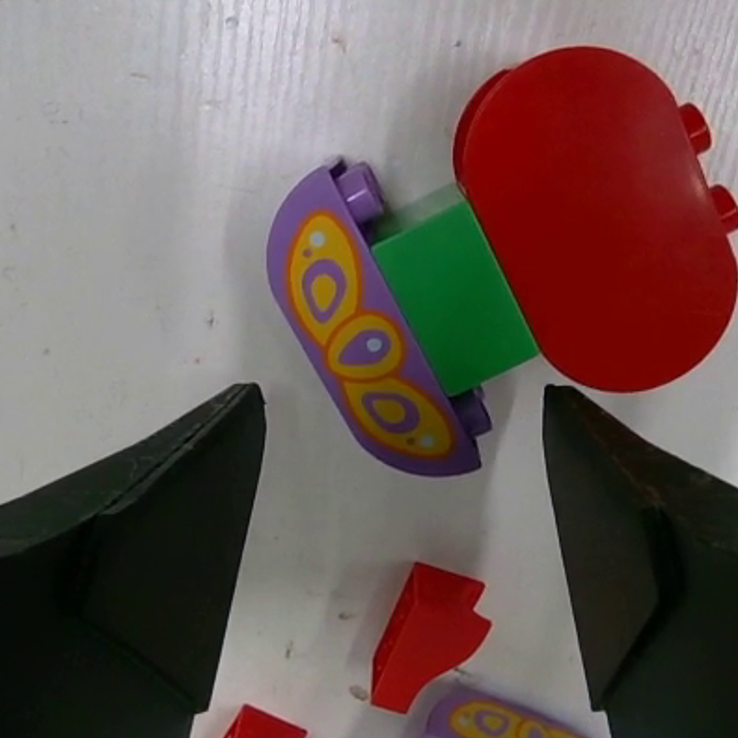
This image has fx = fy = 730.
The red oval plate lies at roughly 0.125 meters from the camera.
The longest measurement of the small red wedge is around 0.035 meters.
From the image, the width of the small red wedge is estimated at 0.020 meters.
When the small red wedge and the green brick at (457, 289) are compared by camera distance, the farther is the small red wedge.
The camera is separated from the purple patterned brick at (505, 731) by 0.178 meters.
